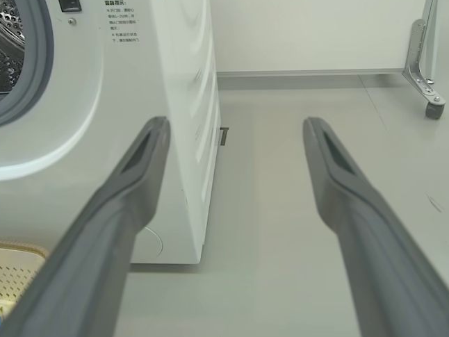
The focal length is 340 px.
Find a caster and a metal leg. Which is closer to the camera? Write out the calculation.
Caster: at (434, 109), depth ≈ 91.5 cm
Metal leg: at (413, 74), depth ≈ 102.8 cm
Compare the depths: 91.5 < 102.8
Answer: caster
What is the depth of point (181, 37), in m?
0.47
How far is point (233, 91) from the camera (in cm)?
115.9
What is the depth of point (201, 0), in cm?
67.1
